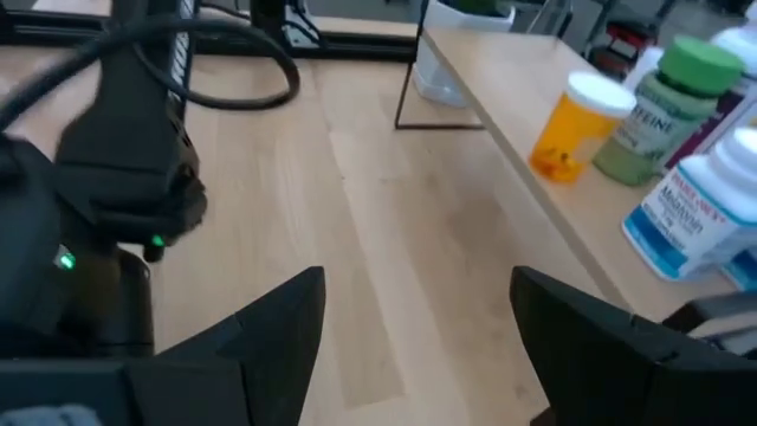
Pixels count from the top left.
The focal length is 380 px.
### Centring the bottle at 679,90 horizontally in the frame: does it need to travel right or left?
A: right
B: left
B

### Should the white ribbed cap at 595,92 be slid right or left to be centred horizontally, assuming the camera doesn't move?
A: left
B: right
A

